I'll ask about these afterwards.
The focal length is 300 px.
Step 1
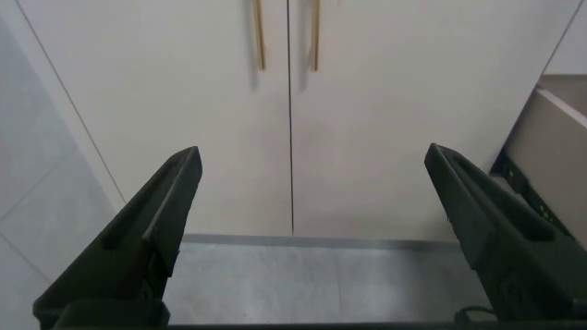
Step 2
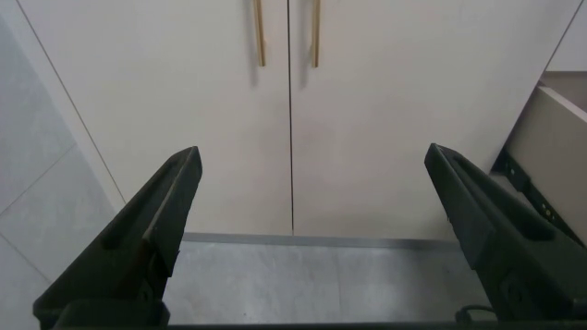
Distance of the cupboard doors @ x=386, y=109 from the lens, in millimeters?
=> 548 mm
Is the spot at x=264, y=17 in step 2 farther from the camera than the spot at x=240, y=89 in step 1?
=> no
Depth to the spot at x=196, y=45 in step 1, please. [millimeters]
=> 480 mm
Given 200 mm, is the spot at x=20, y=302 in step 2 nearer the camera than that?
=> no
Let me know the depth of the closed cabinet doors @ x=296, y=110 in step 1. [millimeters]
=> 555 mm
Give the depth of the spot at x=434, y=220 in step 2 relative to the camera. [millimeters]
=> 738 mm
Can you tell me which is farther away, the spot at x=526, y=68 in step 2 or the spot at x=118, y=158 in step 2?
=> the spot at x=118, y=158 in step 2
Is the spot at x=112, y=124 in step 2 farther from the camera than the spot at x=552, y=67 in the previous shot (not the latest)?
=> yes
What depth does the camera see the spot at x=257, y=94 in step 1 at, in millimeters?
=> 535 mm
